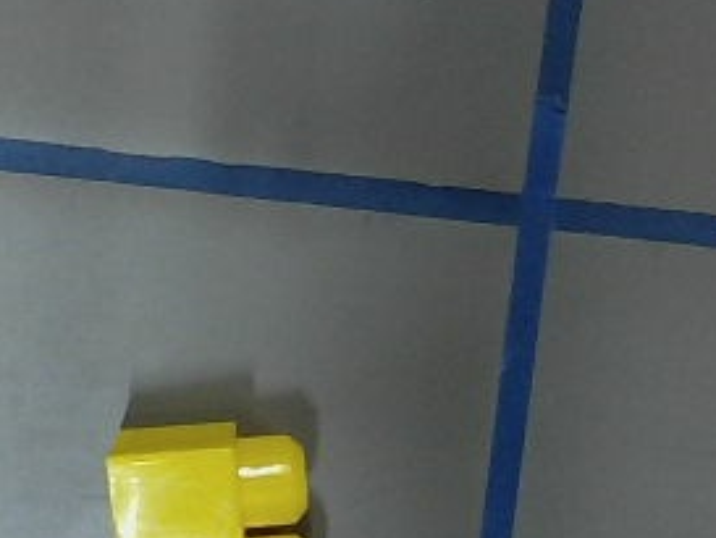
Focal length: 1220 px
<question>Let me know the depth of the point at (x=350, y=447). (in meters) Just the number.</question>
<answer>0.382</answer>
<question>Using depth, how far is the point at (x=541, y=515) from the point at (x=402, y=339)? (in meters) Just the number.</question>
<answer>0.072</answer>
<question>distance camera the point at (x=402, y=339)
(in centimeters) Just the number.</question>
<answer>37.8</answer>
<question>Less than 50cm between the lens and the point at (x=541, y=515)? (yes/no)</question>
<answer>yes</answer>
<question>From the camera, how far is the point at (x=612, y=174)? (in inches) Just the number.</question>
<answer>14.8</answer>
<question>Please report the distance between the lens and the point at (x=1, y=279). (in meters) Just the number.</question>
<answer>0.369</answer>
